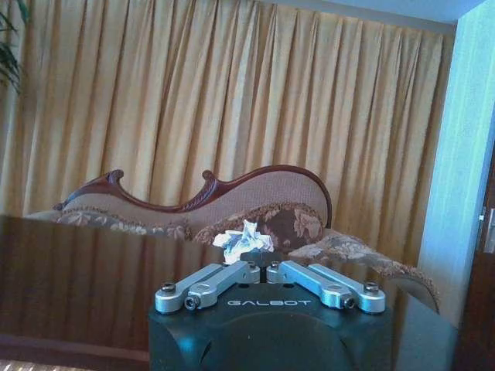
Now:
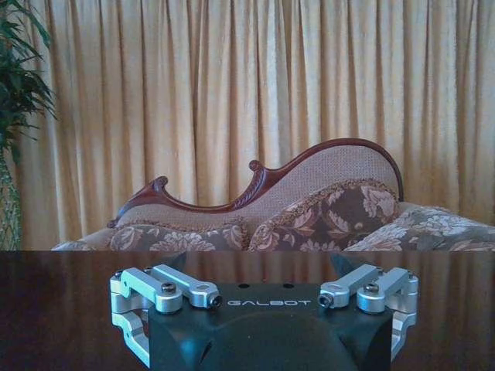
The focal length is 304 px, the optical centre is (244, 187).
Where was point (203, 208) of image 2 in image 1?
[153, 206]
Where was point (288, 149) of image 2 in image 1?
[242, 166]
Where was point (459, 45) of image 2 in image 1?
[396, 106]
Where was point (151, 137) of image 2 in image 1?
[114, 131]
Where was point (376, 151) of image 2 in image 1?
[314, 182]
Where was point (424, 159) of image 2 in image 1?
[356, 196]
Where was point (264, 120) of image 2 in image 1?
[224, 136]
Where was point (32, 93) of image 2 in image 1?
[0, 63]
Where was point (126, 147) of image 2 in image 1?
[87, 135]
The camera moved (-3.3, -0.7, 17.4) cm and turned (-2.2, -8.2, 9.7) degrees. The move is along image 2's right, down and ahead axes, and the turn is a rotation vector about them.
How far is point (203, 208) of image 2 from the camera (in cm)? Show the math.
Match in image 1: (153, 206)
Lens distortion: small
With the camera's turn undone = (153, 206) rotated by (2.2, 8.2, -9.7) degrees = (202, 205)
Parallax in y = 205 - 208 = -3 px, too small to triangulate
Depth by eye ≈ 178.6 cm
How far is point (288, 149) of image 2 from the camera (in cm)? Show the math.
Match in image 1: (242, 166)
Lens distortion: small
With the camera's turn undone = (242, 166) rotated by (2.2, 8.2, -9.7) degrees = (281, 151)
Parallax in x = 281 - 288 = -7 px, too small to triangulate
Depth by eye ≈ 223.2 cm
